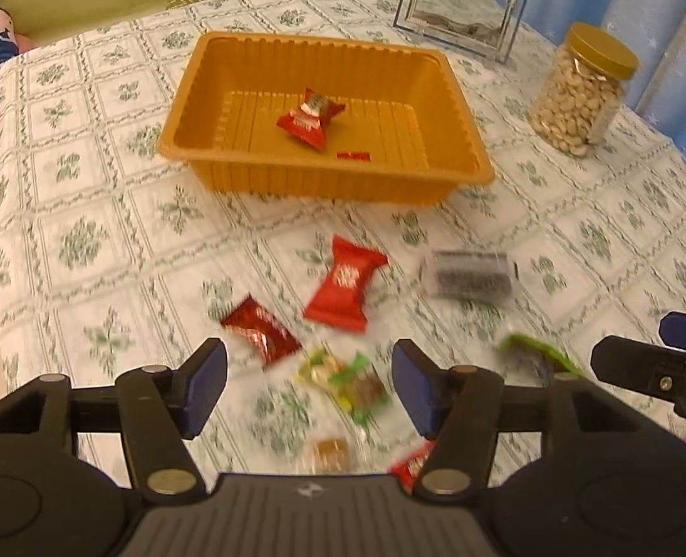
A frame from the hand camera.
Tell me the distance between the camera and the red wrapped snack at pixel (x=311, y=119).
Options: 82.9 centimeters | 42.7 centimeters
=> 42.7 centimeters
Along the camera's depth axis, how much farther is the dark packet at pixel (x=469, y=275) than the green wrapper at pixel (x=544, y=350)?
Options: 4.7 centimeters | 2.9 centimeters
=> 4.7 centimeters
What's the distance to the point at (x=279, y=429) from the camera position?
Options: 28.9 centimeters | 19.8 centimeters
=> 28.9 centimeters
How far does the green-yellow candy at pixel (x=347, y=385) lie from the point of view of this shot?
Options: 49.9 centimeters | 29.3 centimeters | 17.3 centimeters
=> 29.3 centimeters
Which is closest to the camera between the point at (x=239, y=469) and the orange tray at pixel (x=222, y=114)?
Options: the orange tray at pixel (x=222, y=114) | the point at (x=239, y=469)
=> the point at (x=239, y=469)
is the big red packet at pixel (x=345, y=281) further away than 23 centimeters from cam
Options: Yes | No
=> Yes
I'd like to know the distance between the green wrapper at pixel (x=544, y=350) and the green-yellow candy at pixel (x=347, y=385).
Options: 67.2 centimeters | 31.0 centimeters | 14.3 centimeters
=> 14.3 centimeters
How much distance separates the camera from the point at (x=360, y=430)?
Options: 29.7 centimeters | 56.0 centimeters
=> 29.7 centimeters
